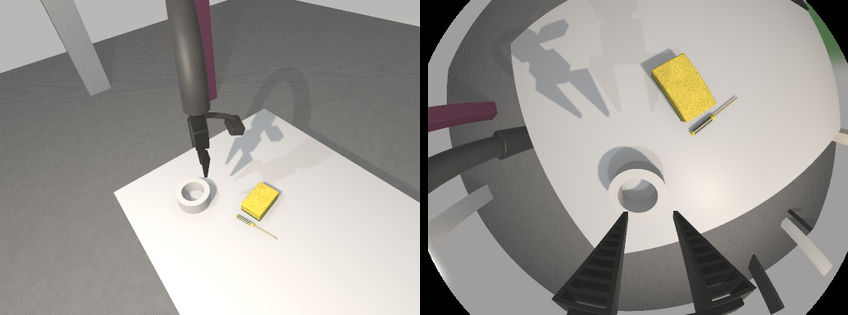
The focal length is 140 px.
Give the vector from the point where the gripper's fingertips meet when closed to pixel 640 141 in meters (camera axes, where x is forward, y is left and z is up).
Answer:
(0.140, 0.009, 0.092)

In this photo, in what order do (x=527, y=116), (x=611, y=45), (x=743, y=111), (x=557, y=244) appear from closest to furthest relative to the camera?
(x=611, y=45) < (x=743, y=111) < (x=527, y=116) < (x=557, y=244)

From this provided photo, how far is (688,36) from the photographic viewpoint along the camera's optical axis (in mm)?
214

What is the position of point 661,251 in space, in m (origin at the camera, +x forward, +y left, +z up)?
(1.510, -0.293, -1.176)

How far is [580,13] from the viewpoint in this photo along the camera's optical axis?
19.9 cm

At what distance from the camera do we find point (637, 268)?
1.640 meters

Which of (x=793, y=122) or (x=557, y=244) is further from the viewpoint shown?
(x=557, y=244)

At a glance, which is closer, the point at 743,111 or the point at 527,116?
the point at 743,111

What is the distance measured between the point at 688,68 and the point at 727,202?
328mm

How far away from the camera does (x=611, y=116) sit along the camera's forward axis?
0.271 metres

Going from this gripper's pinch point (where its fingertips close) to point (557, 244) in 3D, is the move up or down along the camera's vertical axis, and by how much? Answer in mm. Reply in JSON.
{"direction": "down", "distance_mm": 1236}

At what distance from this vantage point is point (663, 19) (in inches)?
8.04

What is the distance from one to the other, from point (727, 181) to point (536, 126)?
48.2cm

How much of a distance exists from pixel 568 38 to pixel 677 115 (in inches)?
12.13

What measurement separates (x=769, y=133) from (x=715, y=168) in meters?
0.193

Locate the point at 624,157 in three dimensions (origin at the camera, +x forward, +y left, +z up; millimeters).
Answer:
(291, 28, 1)

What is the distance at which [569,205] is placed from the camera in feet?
1.095

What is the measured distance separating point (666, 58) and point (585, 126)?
21.5 cm

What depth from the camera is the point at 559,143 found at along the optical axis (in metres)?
0.289

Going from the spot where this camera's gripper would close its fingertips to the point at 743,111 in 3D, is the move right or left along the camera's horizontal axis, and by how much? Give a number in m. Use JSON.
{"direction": "right", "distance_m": 0.225}

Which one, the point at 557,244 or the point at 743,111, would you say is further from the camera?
the point at 557,244

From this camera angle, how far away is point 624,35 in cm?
22.1

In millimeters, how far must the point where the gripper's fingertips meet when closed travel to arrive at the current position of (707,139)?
212

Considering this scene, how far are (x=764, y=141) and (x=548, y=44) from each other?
1.954 feet

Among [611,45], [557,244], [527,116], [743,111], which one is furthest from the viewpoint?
[557,244]

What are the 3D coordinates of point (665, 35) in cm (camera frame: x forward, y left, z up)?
(21.8, -5.7, 25.3)

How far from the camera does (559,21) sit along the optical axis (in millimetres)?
204
